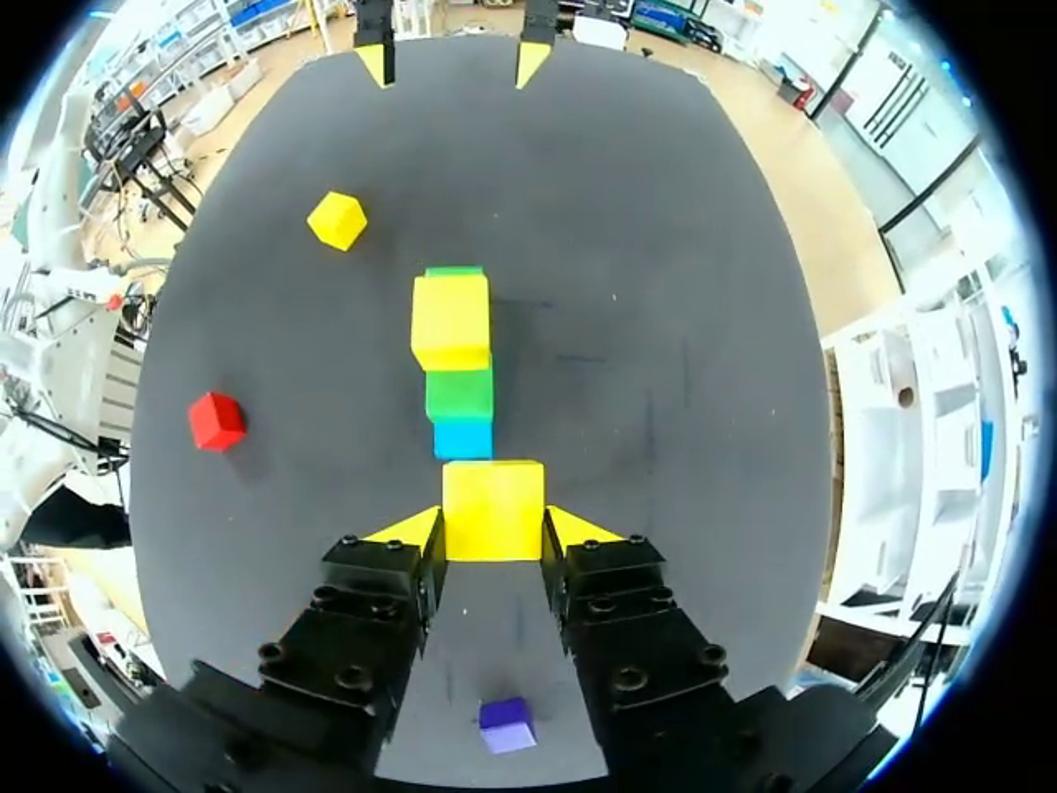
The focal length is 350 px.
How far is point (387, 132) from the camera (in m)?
0.269
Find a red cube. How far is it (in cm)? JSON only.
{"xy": [218, 428], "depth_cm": 17.2}
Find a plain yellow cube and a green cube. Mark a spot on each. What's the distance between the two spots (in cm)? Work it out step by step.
Plain yellow cube: pixel (492, 499), depth ≈ 9.9 cm
Green cube: pixel (456, 395), depth ≈ 15.6 cm
Gap across the image ≈ 3.4 cm
Depth gap = 15.6 - 9.9 = 5.7 cm
Distance = sqrt(gap across the image^2 + depth gap^2) = sqrt(3.4^2 + 5.7^2) = 6.6 cm
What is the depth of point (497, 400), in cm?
21.5
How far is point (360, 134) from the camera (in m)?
0.269
